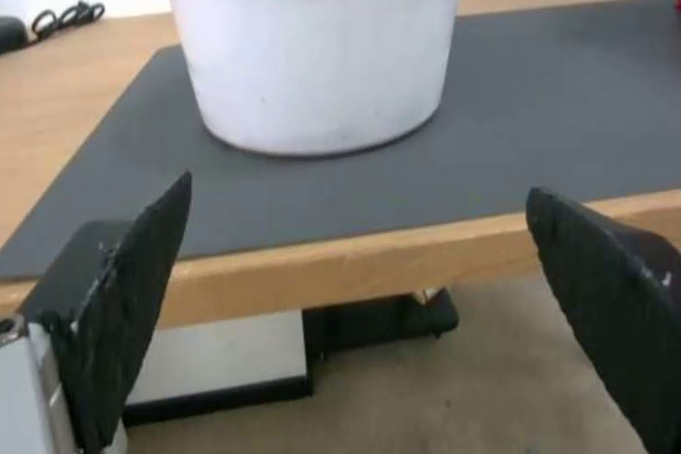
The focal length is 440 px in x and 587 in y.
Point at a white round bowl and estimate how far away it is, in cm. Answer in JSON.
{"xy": [316, 39], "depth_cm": 24.9}
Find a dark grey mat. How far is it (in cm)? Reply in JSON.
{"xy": [576, 92], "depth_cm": 35.1}
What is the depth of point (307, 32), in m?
0.25
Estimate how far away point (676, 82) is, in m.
0.36
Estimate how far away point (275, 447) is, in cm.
104.4
